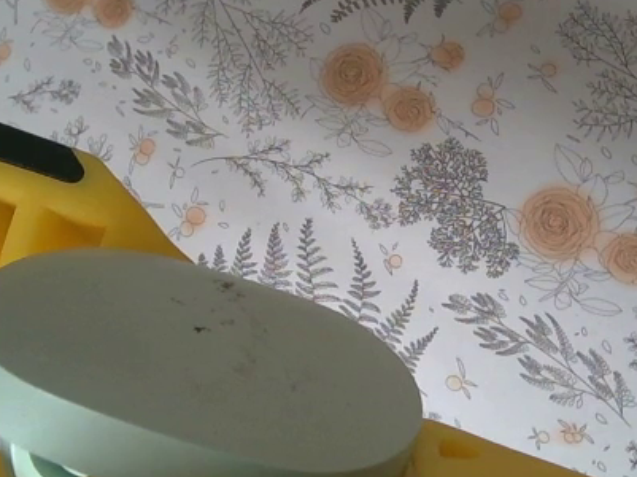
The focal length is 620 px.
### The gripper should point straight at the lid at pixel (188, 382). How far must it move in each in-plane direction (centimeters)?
1.6 centimetres to the left / 2.3 centimetres up

